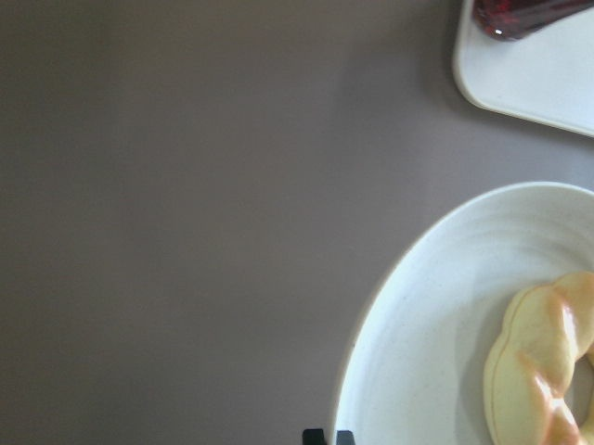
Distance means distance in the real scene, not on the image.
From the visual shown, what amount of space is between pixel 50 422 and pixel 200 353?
94 mm

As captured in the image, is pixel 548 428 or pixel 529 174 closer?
pixel 548 428

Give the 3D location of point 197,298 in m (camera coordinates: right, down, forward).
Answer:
(-0.065, 0.048, 0.282)

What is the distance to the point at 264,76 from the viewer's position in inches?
11.38

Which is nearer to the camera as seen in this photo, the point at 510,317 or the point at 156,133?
the point at 510,317

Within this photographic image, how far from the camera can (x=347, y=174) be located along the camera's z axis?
1.029 ft

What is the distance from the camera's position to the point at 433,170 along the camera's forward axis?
342 mm

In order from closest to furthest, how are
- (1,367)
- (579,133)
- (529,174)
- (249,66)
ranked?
(1,367)
(249,66)
(529,174)
(579,133)

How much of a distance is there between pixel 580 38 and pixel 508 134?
13.7cm

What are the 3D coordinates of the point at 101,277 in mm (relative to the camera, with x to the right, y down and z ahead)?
(-118, 32, 261)

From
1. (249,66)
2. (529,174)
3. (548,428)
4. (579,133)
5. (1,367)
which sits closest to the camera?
(548,428)

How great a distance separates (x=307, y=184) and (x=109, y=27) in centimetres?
15.8

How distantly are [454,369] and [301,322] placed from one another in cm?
14.2

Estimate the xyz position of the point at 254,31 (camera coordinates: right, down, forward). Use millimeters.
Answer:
(-28, -128, 285)

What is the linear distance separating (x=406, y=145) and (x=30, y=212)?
255 millimetres

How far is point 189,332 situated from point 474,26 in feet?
1.097

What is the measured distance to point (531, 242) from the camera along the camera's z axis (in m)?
0.193

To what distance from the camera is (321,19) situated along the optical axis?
300 millimetres

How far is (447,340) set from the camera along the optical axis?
179mm

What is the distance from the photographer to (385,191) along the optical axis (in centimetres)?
32.4

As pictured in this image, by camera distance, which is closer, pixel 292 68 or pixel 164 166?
pixel 164 166

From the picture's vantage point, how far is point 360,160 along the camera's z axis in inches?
12.45

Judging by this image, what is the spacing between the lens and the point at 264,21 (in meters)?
0.287
